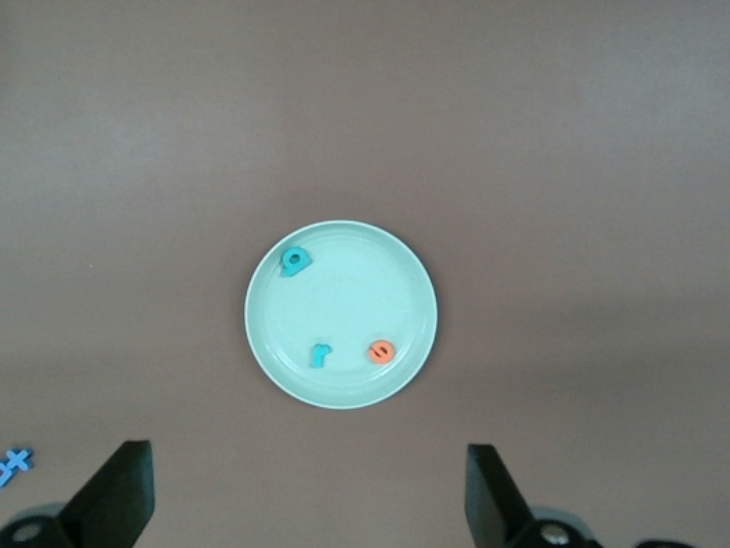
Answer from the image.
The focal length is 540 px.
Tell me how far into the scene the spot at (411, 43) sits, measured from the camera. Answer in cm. 54.1
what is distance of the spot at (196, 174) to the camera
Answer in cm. 55.8
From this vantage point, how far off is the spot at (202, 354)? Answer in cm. 58.5
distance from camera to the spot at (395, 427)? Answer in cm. 59.6
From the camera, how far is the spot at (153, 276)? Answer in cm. 57.3
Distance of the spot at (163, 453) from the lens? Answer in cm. 60.1
